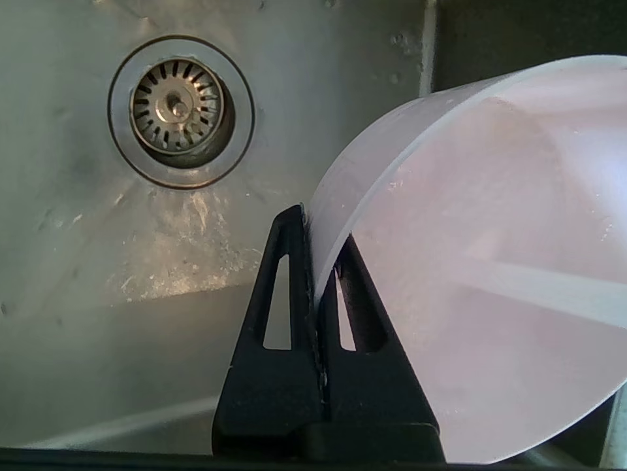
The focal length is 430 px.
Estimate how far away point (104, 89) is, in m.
0.308
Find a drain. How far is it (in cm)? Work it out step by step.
Position in the image: (179, 99)
Edges: (154, 42), (207, 184)
Span in pixels = √((207 − 154)² + (184 − 42)²) = 152 px
Physical span ≈ 11.3 cm
Depth = focal length × physical span / span in pixels = 430 × 11.3 / 152 = 32.0 cm
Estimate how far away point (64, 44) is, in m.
0.289
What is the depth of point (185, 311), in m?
0.372
